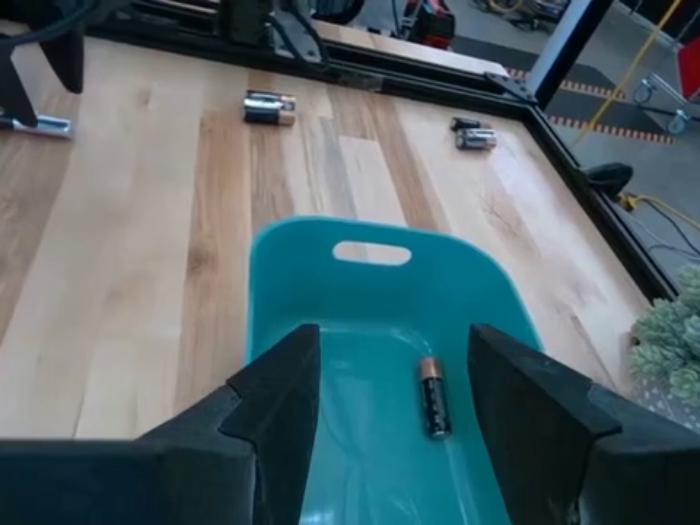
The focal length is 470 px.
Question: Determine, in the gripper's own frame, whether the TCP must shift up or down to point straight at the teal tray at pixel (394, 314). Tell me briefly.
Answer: The gripper should go down.

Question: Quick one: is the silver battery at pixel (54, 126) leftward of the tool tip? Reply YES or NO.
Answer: YES.

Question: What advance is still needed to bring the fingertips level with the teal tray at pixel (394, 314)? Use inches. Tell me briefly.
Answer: It's 7 inches.

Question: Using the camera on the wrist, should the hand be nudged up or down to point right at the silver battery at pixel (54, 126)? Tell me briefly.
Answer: Move the hand up.

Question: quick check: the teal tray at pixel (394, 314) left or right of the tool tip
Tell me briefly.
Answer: For the teal tray at pixel (394, 314), it's right.

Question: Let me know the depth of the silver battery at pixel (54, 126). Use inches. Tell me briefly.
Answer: The depth is 14 inches.

